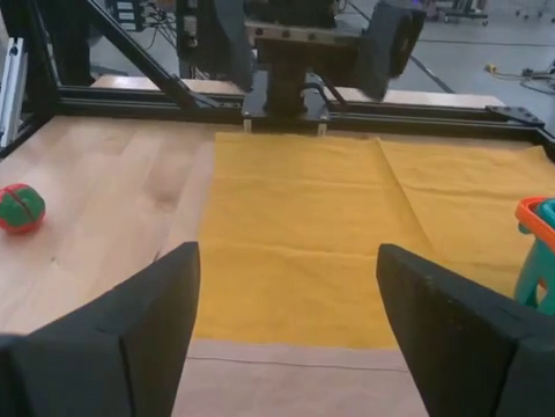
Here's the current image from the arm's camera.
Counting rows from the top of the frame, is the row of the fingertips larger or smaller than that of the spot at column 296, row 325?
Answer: Smaller.
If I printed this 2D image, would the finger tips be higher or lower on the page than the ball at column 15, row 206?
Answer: Lower.
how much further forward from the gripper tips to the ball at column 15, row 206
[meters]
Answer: Approximately 0.210 m.
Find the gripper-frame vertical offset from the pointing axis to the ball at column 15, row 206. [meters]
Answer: Down 0.060 m.
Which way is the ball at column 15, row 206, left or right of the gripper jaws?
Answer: Left.
